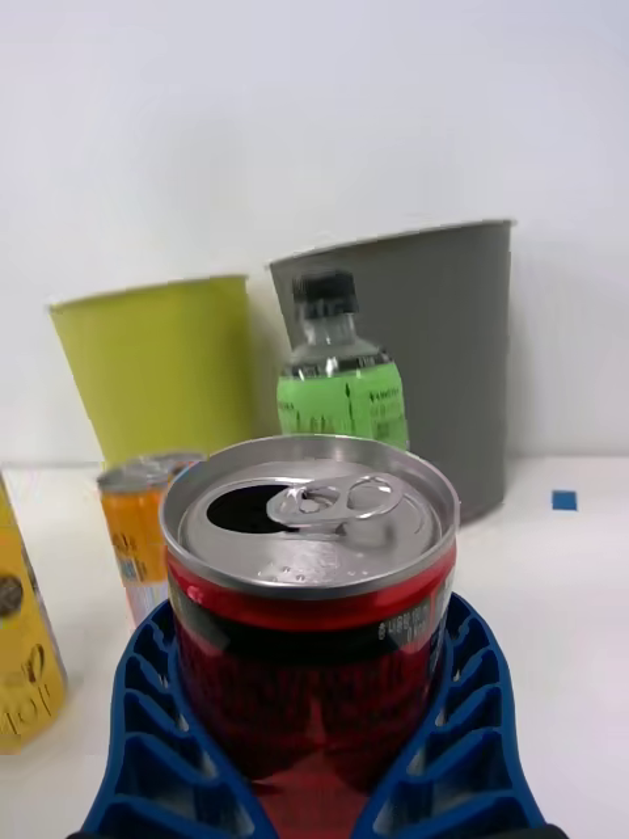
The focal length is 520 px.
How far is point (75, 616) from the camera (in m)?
0.376
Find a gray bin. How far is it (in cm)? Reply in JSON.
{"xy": [444, 310], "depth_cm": 35.8}
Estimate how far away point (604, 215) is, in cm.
45.0
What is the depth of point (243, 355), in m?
0.522
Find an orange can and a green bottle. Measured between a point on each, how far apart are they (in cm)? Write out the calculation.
Orange can: at (131, 500), depth ≈ 21.7 cm
Green bottle: at (334, 380), depth ≈ 23.3 cm
Difference across the image ≈ 10.1 cm
Depth difference = 23.3 − 21.7 = 1.6 cm
Straight-line distance = √(difference across the image² + depth difference²) = √(10.1² + 1.6²) = 10.2 cm
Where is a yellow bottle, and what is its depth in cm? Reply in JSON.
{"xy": [32, 671], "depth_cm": 26.5}
